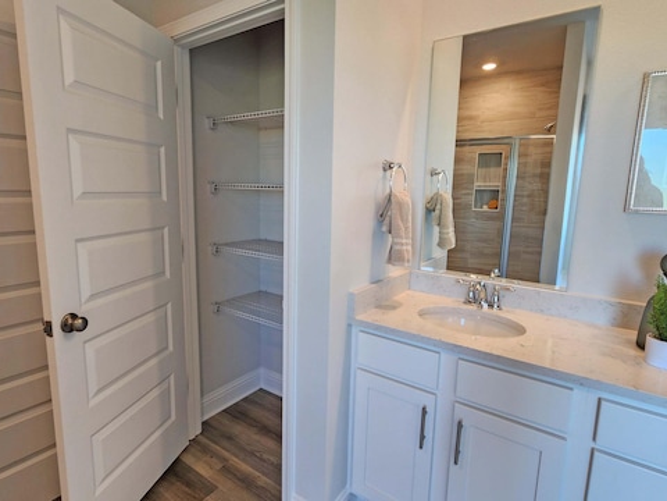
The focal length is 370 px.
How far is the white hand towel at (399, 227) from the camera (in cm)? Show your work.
Edges: (396, 189), (398, 265)
Physical size: about 31.2 cm
Apparent size = sqrt((398 - 396)^2 + (265 - 189)^2) = 76 px
Distance = focal length * physical size / apparent size = 370 * 31.2 / 76 = 151.9 cm
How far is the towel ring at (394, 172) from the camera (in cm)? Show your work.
Edges: (392, 161), (392, 190)
Physical size: about 13.0 cm
Apparent size = 190 - 161 = 29 px
Distance = focal length * physical size / apparent size = 370 * 13.0 / 29 = 165.9 cm
